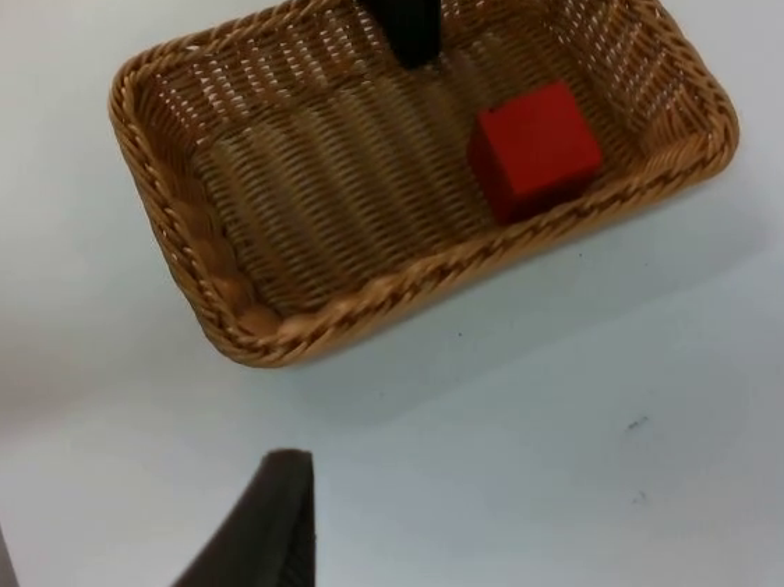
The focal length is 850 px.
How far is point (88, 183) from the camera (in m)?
0.50
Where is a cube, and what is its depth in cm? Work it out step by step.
Pixel: (534, 147)
Endpoints: (477, 177), (590, 127)
Apparent size = sqrt((590 - 477)**2 + (177 - 127)**2) = 124 px
True size ~ 6.5 cm
Distance = focal length * true size / apparent size = 850 * 6.5 / 124 = 44.6 cm
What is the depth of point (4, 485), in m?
0.44
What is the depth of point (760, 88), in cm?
52.3
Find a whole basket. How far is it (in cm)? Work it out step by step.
Pixel: (253, 197)
Endpoints: (156, 233), (672, 22)
Apparent size = sqrt((672 - 156)**2 + (233 - 22)**2) = 557 px
True size ~ 29.8 cm
Distance = focal length * true size / apparent size = 850 * 29.8 / 557 = 45.5 cm
